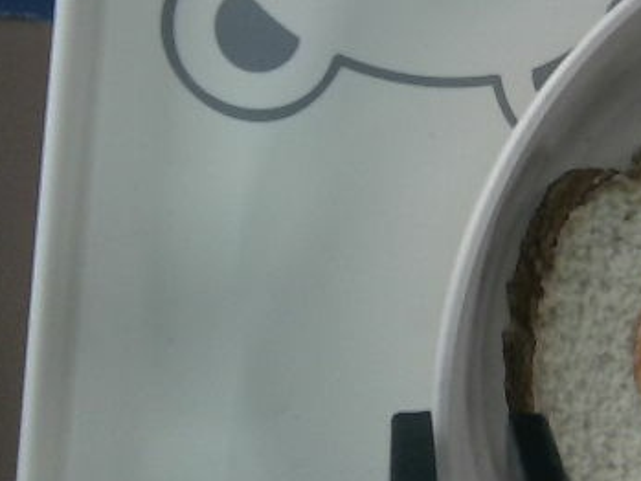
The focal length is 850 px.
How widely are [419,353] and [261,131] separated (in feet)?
0.209

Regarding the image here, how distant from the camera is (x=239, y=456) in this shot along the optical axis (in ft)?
0.637

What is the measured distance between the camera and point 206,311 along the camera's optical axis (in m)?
0.188

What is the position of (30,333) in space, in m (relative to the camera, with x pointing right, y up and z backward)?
(-0.058, -0.018, -0.181)

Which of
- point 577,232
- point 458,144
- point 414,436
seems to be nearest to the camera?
point 414,436

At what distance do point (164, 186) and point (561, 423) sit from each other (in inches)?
3.92

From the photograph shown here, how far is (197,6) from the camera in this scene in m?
0.177

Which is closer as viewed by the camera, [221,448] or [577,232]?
[577,232]

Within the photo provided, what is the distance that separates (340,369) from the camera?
0.197 m

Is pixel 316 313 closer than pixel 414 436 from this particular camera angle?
No

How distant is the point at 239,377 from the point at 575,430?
7.5 cm

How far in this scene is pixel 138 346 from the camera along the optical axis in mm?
186

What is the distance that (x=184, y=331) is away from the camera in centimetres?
18.8

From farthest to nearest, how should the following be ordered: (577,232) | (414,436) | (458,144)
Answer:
(458,144) → (577,232) → (414,436)

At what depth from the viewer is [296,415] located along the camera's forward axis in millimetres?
196

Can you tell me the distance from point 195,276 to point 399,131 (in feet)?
0.179

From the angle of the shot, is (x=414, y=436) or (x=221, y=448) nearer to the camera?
(x=414, y=436)

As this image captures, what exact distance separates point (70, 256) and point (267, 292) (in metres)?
0.041

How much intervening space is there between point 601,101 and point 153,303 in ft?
0.351

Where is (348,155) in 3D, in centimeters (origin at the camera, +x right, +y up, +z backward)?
(0.6, 1.9, -18.8)

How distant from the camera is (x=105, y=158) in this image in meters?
0.179

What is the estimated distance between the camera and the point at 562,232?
172mm

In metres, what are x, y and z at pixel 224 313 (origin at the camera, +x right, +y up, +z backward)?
(-0.020, -0.015, -0.189)
